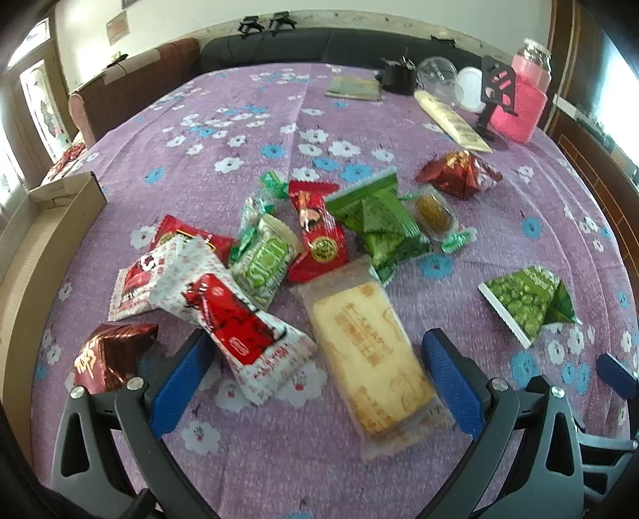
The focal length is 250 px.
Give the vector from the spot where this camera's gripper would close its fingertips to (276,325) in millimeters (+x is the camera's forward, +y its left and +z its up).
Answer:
(-31, 17, 9)

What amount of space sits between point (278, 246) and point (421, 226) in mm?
91

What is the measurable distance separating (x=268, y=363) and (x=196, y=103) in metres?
0.425

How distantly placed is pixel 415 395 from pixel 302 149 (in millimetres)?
201

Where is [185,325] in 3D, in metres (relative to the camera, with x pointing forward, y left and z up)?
(0.115, 0.071, -0.033)

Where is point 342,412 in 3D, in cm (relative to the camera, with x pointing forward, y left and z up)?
(9.4, -1.1, -6.6)

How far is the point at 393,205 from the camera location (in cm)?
12.2

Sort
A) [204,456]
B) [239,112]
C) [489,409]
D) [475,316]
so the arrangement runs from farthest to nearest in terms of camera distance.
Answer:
[239,112] → [475,316] → [204,456] → [489,409]

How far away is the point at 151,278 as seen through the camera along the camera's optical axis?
0.106 m

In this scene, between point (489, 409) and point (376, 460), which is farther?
point (376, 460)

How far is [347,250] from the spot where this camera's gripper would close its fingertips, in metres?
0.045

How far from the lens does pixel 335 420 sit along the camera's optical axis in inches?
3.62

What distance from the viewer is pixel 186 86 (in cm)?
39.3

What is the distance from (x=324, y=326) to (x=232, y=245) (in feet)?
0.224

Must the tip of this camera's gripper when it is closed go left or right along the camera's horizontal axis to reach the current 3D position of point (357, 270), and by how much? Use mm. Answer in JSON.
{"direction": "right", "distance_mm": 20}

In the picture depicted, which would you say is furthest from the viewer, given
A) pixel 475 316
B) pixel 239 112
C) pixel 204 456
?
pixel 239 112

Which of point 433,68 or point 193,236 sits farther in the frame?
point 433,68

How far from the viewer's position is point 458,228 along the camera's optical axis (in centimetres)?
14.4

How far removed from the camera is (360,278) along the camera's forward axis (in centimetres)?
11.7

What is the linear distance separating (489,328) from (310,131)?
22.6cm

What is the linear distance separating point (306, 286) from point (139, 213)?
16.3cm

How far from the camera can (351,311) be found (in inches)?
4.24

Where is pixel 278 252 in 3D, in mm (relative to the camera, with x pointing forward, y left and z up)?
(123, 20, 5)

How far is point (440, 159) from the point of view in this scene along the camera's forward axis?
0.173 meters

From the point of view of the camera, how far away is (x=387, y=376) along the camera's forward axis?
93 millimetres

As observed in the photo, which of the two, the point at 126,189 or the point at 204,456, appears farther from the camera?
the point at 126,189

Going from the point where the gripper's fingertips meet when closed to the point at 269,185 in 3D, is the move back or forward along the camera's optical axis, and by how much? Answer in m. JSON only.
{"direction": "forward", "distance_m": 0.022}
